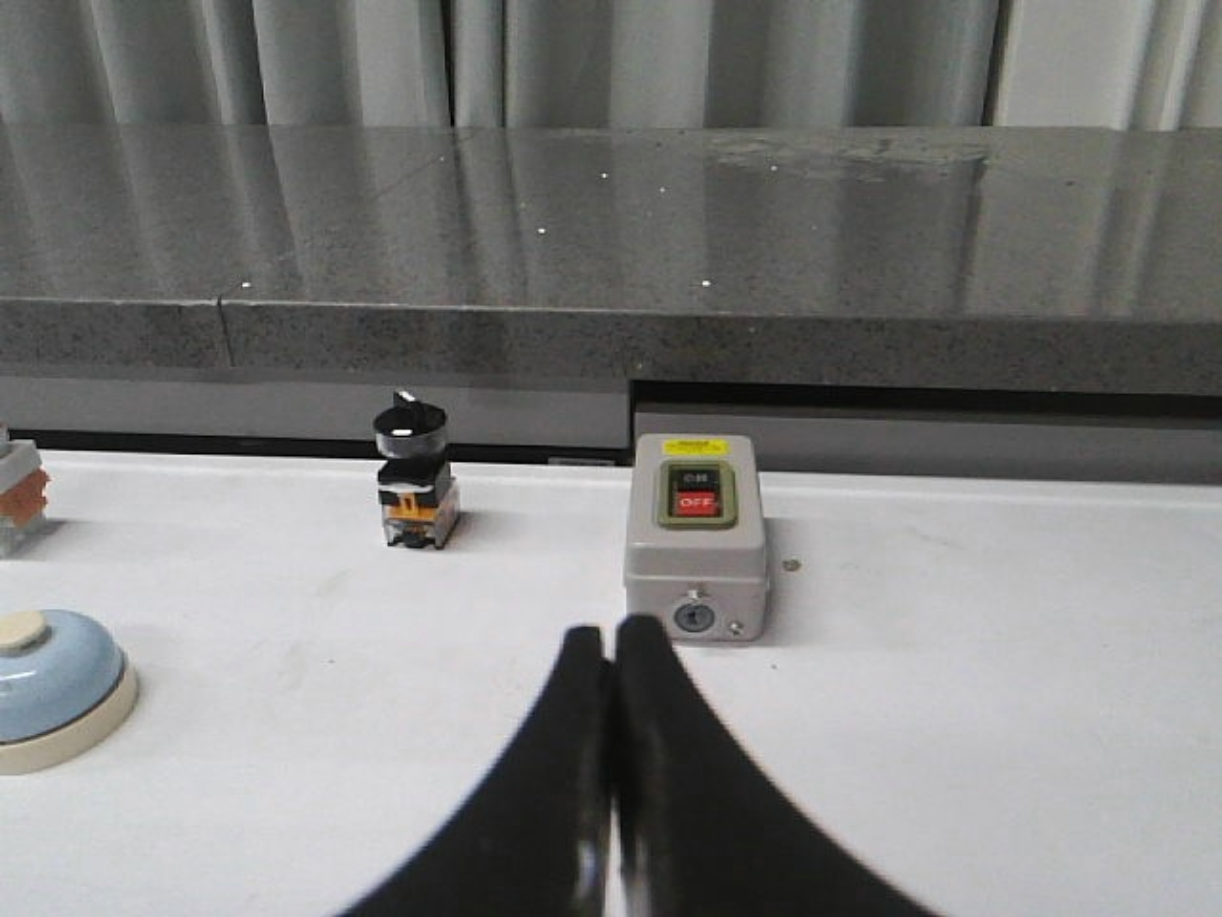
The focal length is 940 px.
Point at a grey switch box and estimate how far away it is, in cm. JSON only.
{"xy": [697, 549], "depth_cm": 37.5}
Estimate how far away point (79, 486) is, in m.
0.527
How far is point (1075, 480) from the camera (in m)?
0.516
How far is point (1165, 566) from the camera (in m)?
0.442
